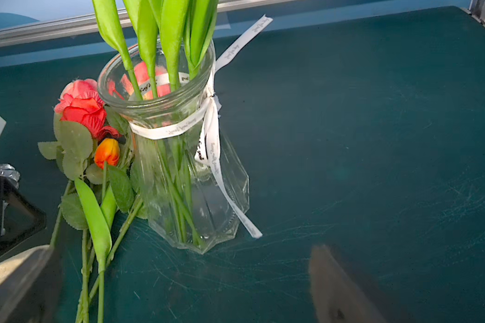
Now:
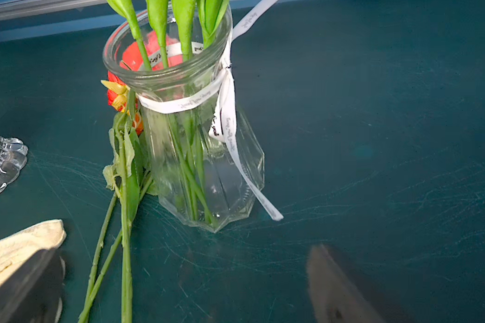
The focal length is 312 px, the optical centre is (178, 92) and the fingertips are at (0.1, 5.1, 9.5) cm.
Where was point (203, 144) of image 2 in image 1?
[190, 168]
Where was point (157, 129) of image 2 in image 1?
[147, 155]
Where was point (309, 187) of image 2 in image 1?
[292, 208]
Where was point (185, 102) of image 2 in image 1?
[172, 129]
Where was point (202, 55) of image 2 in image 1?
[188, 86]
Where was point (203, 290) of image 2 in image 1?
[191, 311]
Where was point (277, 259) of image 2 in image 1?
[262, 279]
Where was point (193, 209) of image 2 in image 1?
[182, 232]
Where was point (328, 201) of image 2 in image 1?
[309, 221]
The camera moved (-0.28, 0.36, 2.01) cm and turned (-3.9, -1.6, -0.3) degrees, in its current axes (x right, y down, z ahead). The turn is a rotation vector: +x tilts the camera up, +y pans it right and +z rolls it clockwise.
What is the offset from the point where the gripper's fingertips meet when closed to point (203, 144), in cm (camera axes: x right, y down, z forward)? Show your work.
Same point in image 1: (190, 168)
Lens distortion: small
Without the rotation = (190, 168) rotated by (3.9, 1.6, 0.3) degrees = (198, 146)
Disparity in x = 198 − 203 = -5 px, too small to triangulate
Depth ≈ 24.3 cm
Right of the camera ≈ 2.0 cm
Down from the camera ≈ 3.8 cm
From the fingertips = (right, down, depth) − fingertips = (2.0, 3.8, 24.3) − (0.1, 5.1, 9.5) = (1.9, -1.3, 14.8) cm
Would the fingertips close on that exact spot? no
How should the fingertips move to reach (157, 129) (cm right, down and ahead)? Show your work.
Same point in image 1: (147, 155)
Lens distortion: small
Without the rotation = (147, 155) rotated by (3.9, 1.6, 0.3) degrees = (156, 133)
Disparity in y = 133 − 129 = 4 px, too small to triangulate
Depth ≈ 24.7 cm
Right of the camera ≈ -1.6 cm
Down from the camera ≈ 2.7 cm
From the fingertips = (right, down, depth) − fingertips = (-1.6, 2.7, 24.7) − (0.1, 5.1, 9.5) = (-1.7, -2.4, 15.2) cm
Would the fingertips close on that exact spot? no
